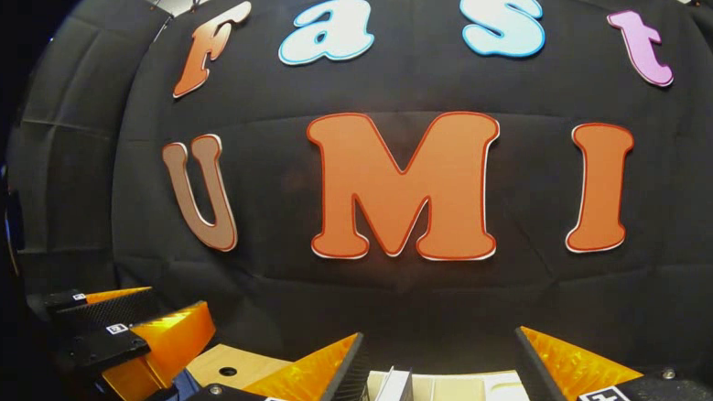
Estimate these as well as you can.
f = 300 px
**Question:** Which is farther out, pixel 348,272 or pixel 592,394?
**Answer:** pixel 348,272

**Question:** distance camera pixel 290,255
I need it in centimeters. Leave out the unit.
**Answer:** 60.8

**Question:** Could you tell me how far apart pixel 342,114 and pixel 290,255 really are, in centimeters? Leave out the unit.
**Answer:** 33.8

